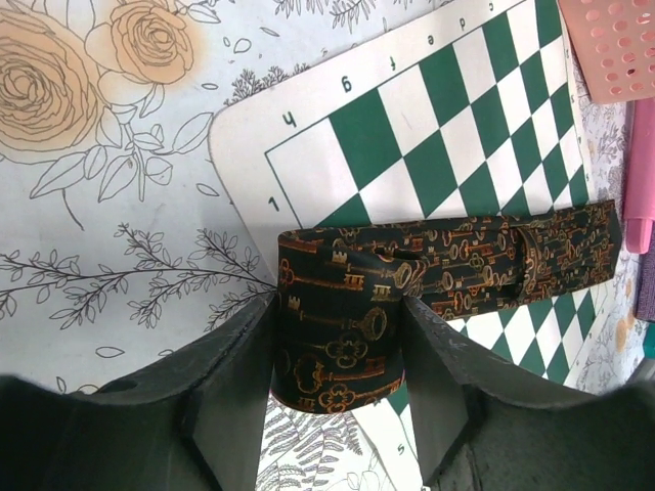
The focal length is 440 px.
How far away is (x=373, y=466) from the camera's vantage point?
21.9cm

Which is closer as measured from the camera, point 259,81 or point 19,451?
point 19,451

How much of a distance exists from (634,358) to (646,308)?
6.3cm

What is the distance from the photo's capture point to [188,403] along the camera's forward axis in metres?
0.07

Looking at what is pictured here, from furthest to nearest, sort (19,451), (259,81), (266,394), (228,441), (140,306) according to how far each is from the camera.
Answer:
(259,81) → (140,306) → (266,394) → (228,441) → (19,451)

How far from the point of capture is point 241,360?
3.76 inches

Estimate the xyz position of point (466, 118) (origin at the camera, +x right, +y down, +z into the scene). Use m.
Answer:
(0.084, -0.077, 0.262)

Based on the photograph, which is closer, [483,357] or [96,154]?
[483,357]

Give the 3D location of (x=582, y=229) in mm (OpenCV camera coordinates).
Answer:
(216, -14, 363)

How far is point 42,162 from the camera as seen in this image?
12.8 cm

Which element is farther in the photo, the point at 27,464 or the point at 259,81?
the point at 259,81

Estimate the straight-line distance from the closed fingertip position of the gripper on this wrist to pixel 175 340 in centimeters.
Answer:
5.8

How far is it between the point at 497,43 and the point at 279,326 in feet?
0.82

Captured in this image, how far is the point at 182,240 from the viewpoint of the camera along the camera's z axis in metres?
0.15

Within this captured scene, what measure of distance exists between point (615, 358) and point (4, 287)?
21.39 inches

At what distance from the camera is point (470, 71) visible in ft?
0.87

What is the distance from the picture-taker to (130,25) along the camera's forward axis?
0.465 ft

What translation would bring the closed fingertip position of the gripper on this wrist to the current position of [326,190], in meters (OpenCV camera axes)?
(-0.004, -0.044, 0.045)

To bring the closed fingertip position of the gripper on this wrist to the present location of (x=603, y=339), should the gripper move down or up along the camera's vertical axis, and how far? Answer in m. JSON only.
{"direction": "down", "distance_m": 0.076}

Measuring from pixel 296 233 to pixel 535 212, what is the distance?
0.23 metres

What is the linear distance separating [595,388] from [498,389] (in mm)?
445

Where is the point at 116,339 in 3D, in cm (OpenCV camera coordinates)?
(-6.7, 3.0, 14.2)

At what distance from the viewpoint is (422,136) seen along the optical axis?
23.6 centimetres

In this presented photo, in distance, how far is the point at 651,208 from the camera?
1.446 ft

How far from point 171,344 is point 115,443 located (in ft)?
0.35

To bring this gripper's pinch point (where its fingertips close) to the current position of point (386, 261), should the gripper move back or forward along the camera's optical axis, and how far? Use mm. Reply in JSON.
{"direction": "back", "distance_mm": 21}

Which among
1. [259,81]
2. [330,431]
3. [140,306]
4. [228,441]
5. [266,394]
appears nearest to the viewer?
[228,441]
